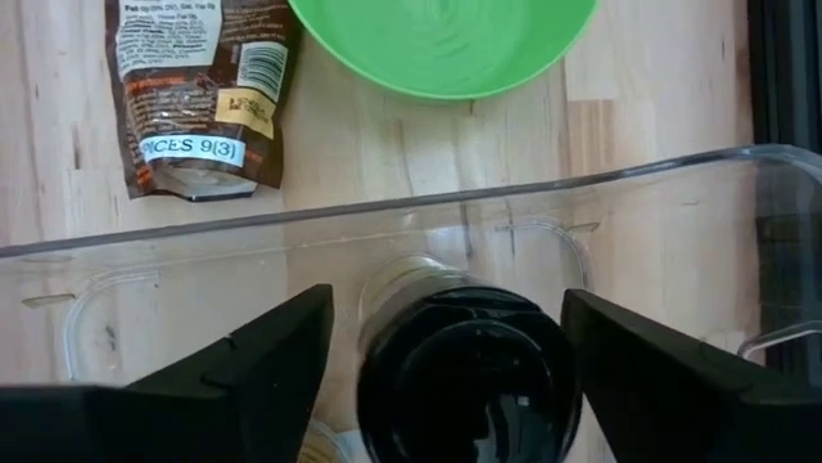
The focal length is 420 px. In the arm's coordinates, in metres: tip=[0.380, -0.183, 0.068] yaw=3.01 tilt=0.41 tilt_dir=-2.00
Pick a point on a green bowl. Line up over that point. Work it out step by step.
Green bowl: pixel (438, 49)
Spot straight below the gripper: (451, 303)
Gap right in the image ≈ 0.010 m (as if seen from straight overhead; perspective puts the point's pixel left of the landing spot)
Gap up in the image ≈ 0.101 m
Image right, in the arm's axes = (cos(yaw), sin(yaw)) = (cos(3.01), sin(3.01)) = (-0.991, 0.131)
Image up, in the arm's axes = (-sin(yaw), cos(yaw)) = (-0.131, -0.991)
Move = gap right · image right + gap up · image up = 0.010 · (-0.991, 0.131) + 0.101 · (-0.131, -0.991) = (-0.023, -0.099) m
Target = tip + move = (0.380, -0.183) + (-0.023, -0.099) = (0.357, -0.282) m
Distance to move = √((-0.023)² + (-0.099)²) = 0.102 m
Lined up to begin with (within 0.02 m)? 0.102 ≥ 0.02, so no
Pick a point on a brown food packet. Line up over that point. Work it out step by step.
Brown food packet: pixel (201, 53)
Spot straight below the gripper: (451, 303)
Gap right in the image ≈ -0.086 m
Gap up in the image ≈ 0.089 m
Image right, in the arm's axes = (cos(yaw), sin(yaw)) = (cos(3.01), sin(3.01)) = (-0.991, 0.131)
Image up, in the arm's axes = (-sin(yaw), cos(yaw)) = (-0.131, -0.991)
Move = gap right · image right + gap up · image up = -0.086 · (-0.991, 0.131) + 0.089 · (-0.131, -0.991) = (0.074, -0.099) m
Target = tip + move = (0.380, -0.183) + (0.074, -0.099) = (0.454, -0.282) m
Distance to move = √(0.074² + (-0.099)²) = 0.124 m
Lined up to begin with (within 0.02 m)? 0.124 ≥ 0.02, so no
